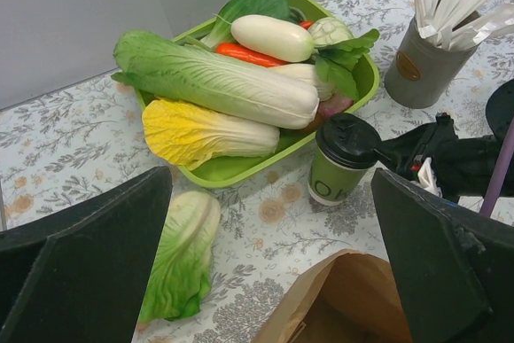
To avoid the green tray at x=223, y=171, the gripper should sidestep right.
The photo shows the lid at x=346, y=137, relative to the green tray at x=223, y=171, on the right.
